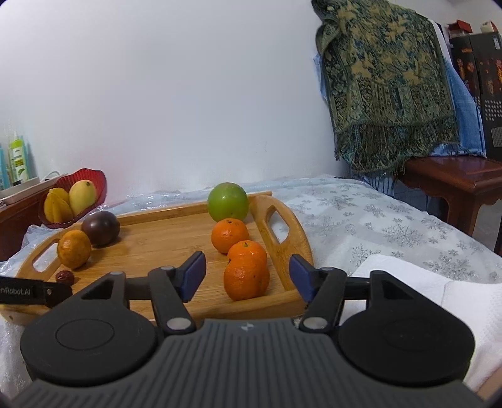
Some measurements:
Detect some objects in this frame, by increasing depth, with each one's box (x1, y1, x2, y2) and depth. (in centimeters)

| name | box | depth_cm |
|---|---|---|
| small brown nut | [55, 270, 75, 286] | 20.1 |
| dark purple fruit | [81, 211, 120, 247] | 28.8 |
| green apple | [207, 182, 248, 222] | 30.2 |
| wooden tray | [0, 192, 313, 325] | 30.6 |
| yellow pear | [69, 180, 97, 216] | 43.2 |
| red fruit bowl | [38, 168, 107, 229] | 53.0 |
| green patterned shawl | [312, 0, 458, 174] | 60.0 |

